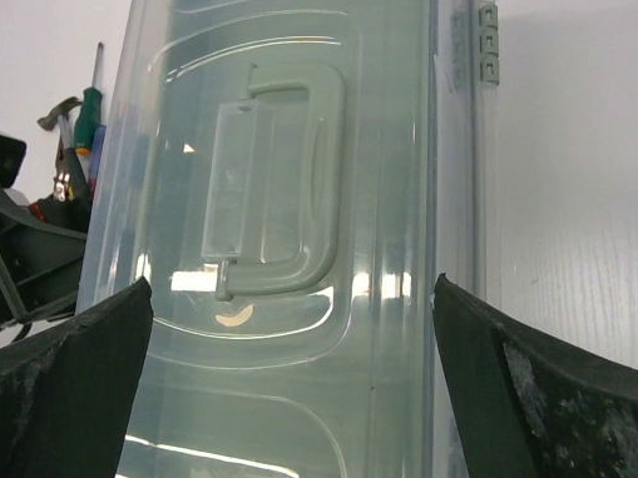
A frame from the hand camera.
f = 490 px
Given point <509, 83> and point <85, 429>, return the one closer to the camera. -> Point <85, 429>
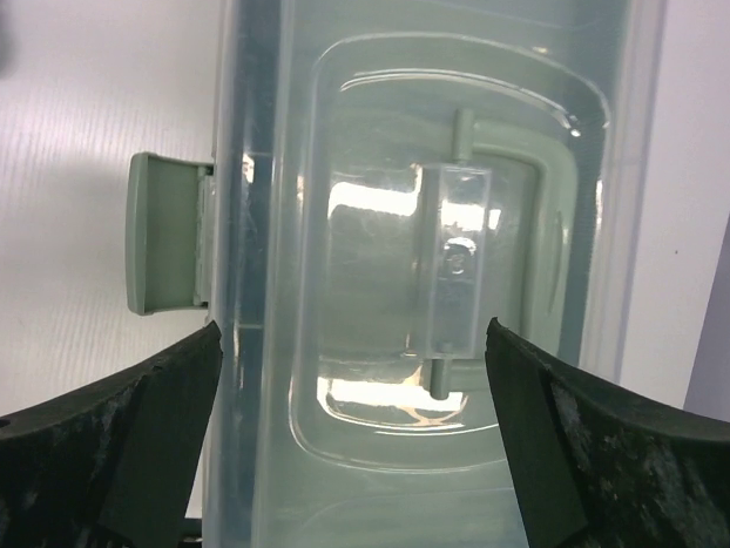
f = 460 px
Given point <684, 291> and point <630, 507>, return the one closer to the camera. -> Point <630, 507>
